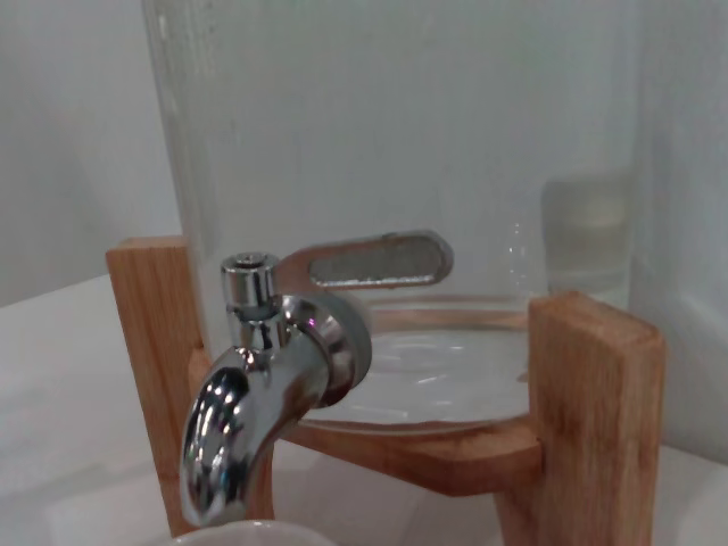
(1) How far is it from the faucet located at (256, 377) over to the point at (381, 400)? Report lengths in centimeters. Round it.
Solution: 5
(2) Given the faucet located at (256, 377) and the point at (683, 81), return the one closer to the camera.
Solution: faucet located at (256, 377)
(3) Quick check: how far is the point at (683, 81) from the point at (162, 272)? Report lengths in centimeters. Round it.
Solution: 23
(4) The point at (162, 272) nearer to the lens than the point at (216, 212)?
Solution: no
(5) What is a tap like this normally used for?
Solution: It is used to control the pouring of liquid from a container.
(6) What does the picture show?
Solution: A clear drink dispenser with a shiny metal tap sits in a wooden stand, with the rim of a white object just below the tap.
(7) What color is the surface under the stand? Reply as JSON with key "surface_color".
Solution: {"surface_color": "white"}
